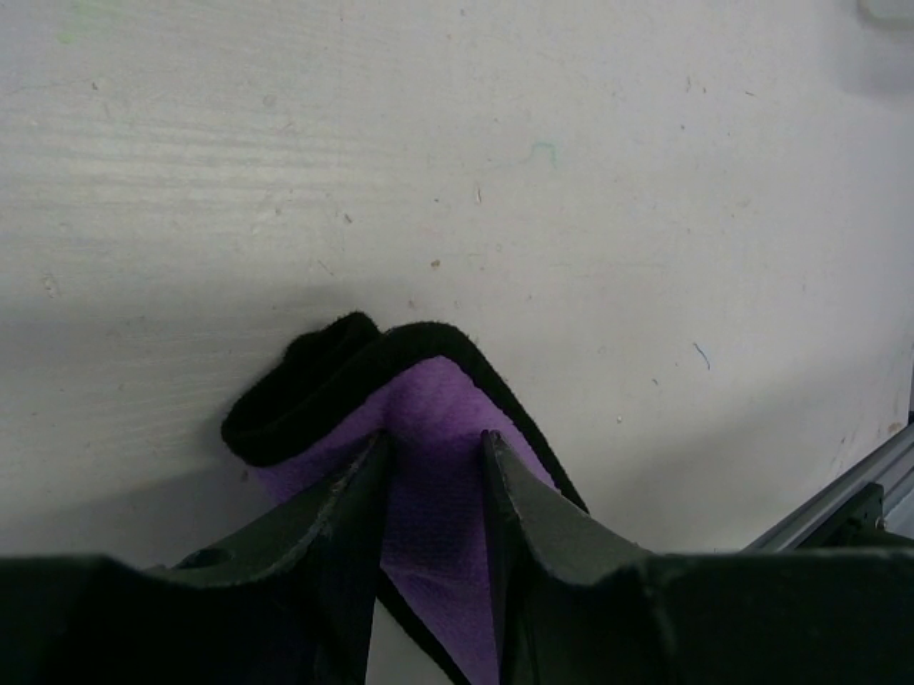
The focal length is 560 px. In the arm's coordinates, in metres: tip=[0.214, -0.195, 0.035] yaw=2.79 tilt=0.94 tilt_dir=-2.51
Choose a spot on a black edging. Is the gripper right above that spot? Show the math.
Black edging: at (329, 371)
Where the gripper would land: (435, 438)
Error right in the picture ≈ -0.023 m
Error up in the picture ≈ 0.018 m
Picture right, in the arm's axes = (cos(yaw), sin(yaw)) = (cos(2.79), sin(2.79)) = (-0.939, 0.344)
Picture up, in the arm's axes = (-sin(yaw), cos(yaw)) = (-0.344, -0.939)
Move = error right · picture right + error up · picture up = -0.023 · (-0.939, 0.344) + 0.018 · (-0.344, -0.939) = (0.015, -0.025) m
New position = tip + move = (0.214, -0.195) + (0.015, -0.025) = (0.229, -0.220) m
Length of the move = √(0.015² + (-0.025)²) = 0.029 m
Lined up (within 0.02 m)? 0.029 ≥ 0.02, so no
